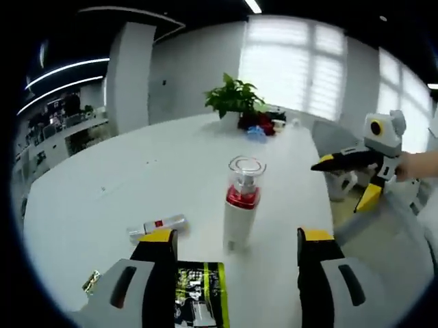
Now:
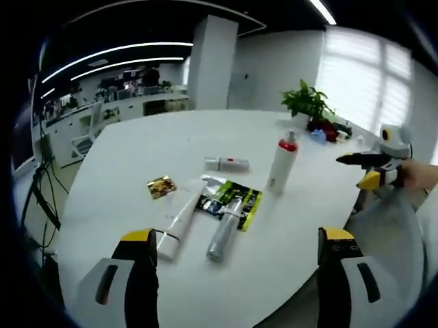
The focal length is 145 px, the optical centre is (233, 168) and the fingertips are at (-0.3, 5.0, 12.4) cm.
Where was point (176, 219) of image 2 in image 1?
out of view
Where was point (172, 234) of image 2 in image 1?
out of view
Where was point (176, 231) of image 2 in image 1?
out of view
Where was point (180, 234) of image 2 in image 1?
out of view
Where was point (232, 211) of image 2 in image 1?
[199, 322]
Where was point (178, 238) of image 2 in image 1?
out of view
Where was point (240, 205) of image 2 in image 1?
[204, 304]
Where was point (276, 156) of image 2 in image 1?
[225, 216]
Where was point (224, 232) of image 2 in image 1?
out of view
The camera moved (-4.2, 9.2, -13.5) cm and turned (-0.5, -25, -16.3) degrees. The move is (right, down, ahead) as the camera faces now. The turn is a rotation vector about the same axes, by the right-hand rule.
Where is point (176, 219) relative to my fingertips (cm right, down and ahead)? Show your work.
In image 1: out of view, so can't triangulate
Depth by eye ≈ 21.7 cm
Right of the camera ≈ -9.3 cm
Down from the camera ≈ 8.4 cm
From the fingertips = (right, down, depth) − fingertips = (-9.3, 8.4, 21.7) − (-0.3, 5.0, 12.4) = (-9.0, 3.4, 9.3) cm
Between the fingers? no
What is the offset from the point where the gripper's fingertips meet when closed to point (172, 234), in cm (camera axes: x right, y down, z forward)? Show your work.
In image 1: out of view, so can't triangulate
Depth by eye ≈ 19.2 cm
Right of the camera ≈ -9.4 cm
Down from the camera ≈ 10.1 cm
From the fingertips = (right, down, depth) − fingertips = (-9.4, 10.1, 19.2) − (-0.3, 5.0, 12.4) = (-9.1, 5.1, 6.8) cm
Between the fingers? no
